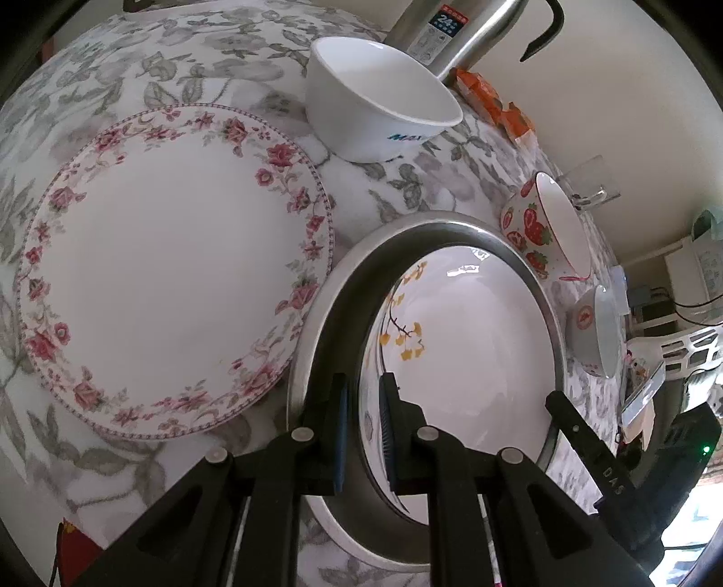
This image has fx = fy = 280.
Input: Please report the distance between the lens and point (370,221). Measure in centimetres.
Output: 17.4 centimetres
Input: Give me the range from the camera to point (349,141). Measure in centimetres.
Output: 15.8 centimetres
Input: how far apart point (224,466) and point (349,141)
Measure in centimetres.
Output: 18.5 centimetres
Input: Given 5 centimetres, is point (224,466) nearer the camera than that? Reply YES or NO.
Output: NO
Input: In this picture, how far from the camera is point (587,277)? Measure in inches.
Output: 7.9 inches
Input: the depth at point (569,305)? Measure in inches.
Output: 11.2 inches
